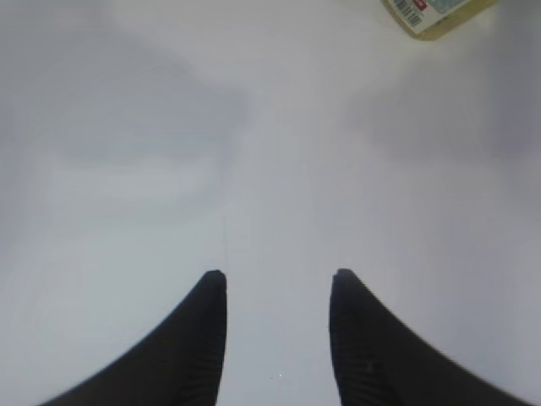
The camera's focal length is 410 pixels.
How far away from the viewer does the point at (164, 345) sit?
Answer:
8.0 cm
The point at (155, 332) is how far from the camera?
Answer:
8.5 cm
Camera-to-point at (456, 326) range?
Answer:
27.7 cm
